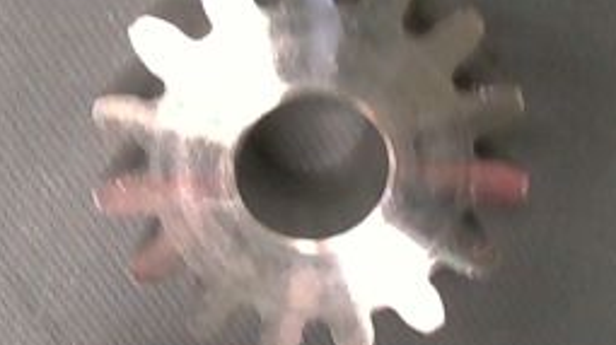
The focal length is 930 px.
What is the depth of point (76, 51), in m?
0.11
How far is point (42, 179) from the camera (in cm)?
11.4
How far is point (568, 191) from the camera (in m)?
0.12
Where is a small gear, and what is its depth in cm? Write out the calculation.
Position in the image: (308, 51)
Endpoints: (154, 17), (450, 269)
Size in pixels = sqrt((450 - 154)^2 + (269 - 17)^2) = 389 px
Actual size ≈ 3.9 cm
Distance from the camera = focal length * actual size / size in pixels = 930 * 3.9 / 389 = 9.3 cm
